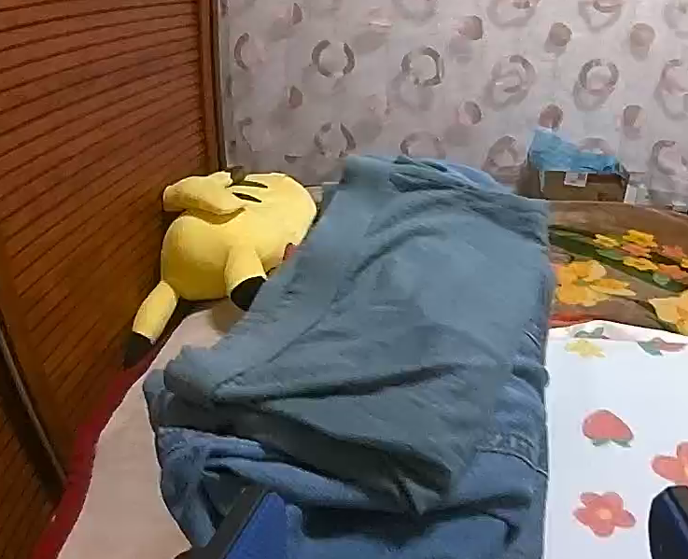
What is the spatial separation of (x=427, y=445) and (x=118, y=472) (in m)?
0.522

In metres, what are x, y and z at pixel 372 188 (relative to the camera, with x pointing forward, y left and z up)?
(0.332, -0.016, 0.053)

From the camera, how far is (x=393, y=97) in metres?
1.942

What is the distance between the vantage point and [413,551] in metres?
0.193

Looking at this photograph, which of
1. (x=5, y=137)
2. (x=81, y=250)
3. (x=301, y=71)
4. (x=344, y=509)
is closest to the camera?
(x=344, y=509)

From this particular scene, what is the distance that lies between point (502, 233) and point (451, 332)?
9.6 cm

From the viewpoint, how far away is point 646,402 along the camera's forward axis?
338mm

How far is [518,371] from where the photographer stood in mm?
250

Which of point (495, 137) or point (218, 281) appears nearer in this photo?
point (218, 281)

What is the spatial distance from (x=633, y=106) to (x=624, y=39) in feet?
0.807

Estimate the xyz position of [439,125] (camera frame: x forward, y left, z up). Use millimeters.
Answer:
(1955, -314, 542)

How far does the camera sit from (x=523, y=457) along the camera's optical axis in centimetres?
22.0

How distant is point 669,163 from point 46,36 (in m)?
1.938

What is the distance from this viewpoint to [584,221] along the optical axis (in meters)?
1.262

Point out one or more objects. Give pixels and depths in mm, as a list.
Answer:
- yellow plush toy [230, 237]: 895 mm
- floral blanket [687, 284]: 1030 mm

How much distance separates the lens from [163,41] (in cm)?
91.0

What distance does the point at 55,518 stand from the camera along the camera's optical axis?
1.810 feet

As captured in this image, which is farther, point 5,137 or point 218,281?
point 218,281
